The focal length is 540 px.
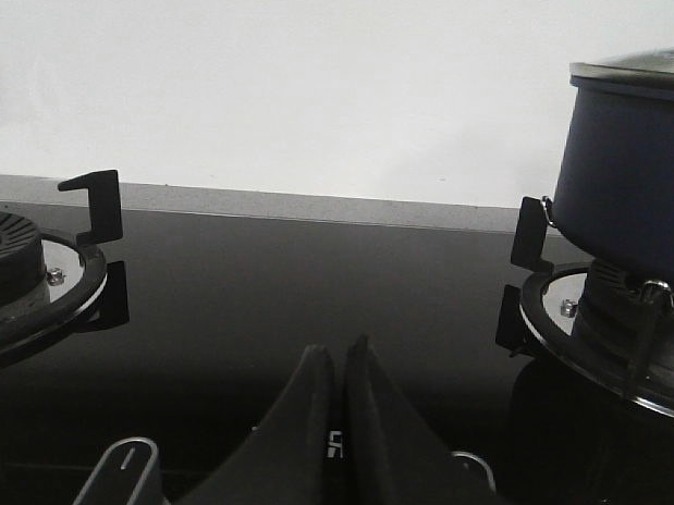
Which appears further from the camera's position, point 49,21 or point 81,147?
point 81,147

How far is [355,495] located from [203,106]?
49.0 cm

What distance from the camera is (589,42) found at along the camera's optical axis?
506 millimetres

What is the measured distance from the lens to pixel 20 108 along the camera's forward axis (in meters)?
0.529

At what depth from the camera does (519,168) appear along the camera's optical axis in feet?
1.819

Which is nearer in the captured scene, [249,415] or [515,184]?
[249,415]

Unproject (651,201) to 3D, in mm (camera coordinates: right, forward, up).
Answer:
(141, 242, 23)

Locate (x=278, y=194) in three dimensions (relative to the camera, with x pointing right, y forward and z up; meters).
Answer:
(-0.061, 0.557, 0.061)

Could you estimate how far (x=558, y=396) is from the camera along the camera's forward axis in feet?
0.892

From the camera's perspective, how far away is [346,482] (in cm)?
10.8

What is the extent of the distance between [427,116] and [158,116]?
0.268 m

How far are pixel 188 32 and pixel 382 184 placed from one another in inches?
9.38

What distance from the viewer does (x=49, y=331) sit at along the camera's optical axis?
0.299 m

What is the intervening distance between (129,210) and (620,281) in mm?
392

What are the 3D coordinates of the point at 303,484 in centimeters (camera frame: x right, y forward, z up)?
(-0.4, 6.8, -2.9)

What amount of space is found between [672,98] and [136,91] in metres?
0.459

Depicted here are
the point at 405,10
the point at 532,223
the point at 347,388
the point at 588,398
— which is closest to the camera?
the point at 347,388

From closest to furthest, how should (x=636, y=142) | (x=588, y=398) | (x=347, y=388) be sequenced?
(x=347, y=388) < (x=636, y=142) < (x=588, y=398)

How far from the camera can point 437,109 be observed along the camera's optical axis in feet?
1.737

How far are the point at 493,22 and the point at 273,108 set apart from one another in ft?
0.735

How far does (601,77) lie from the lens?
253 millimetres

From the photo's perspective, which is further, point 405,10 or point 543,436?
point 405,10

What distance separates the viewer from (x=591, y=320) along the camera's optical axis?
0.308 m
